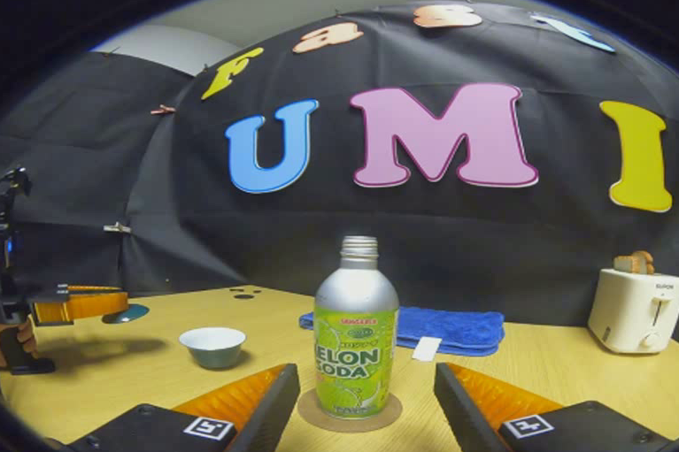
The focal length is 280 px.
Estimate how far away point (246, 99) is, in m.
0.596
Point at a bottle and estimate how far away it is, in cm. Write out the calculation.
Location: (358, 300)
Edge pixels: (313, 327), (396, 327)
Apparent size = 396 - 313 = 83 px
True size ≈ 6.4 cm
Depth = focal length * true size / apparent size = 280 * 6.4 / 83 = 21.6 cm
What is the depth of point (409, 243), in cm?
54.1
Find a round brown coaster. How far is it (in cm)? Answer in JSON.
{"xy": [350, 425], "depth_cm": 20.2}
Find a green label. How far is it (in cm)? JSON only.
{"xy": [353, 335], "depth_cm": 20.1}
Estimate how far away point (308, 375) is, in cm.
29.2
